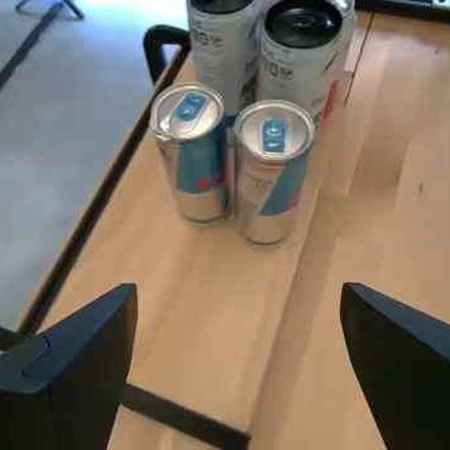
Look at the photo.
Suppose the blue-and-silver slim aluminium can at (186, 118) is pushed on its right side, camera view. Does it slide toward the lid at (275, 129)?
[A] no
[B] yes
-> [A] no
Which is nearer the left edge of the frame, the blue-and-silver slim aluminium can at (186, 118) or the lid?
[A] the lid
[B] the blue-and-silver slim aluminium can
-> [B] the blue-and-silver slim aluminium can
If pixel rows were numbered from the bottom of the photo upward, which of the white can at (225, 19) or the blue-and-silver slim aluminium can at (186, 118) would sit on a lower-numbered row?
[A] the blue-and-silver slim aluminium can
[B] the white can
-> [A] the blue-and-silver slim aluminium can
Reading the picture as a north-up map, is the white can at (225, 19) further south than the lid?
[A] no
[B] yes
-> [A] no
